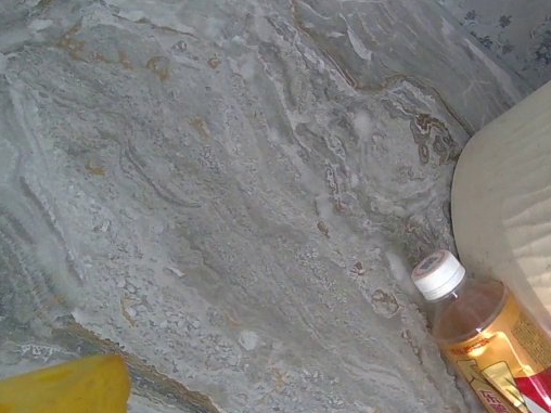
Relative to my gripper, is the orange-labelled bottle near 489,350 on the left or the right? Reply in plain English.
The orange-labelled bottle near 489,350? right.
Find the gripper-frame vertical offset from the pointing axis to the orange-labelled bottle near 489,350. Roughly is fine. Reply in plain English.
Go 10 centimetres down.
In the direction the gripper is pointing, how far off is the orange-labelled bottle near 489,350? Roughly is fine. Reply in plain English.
12 centimetres more.
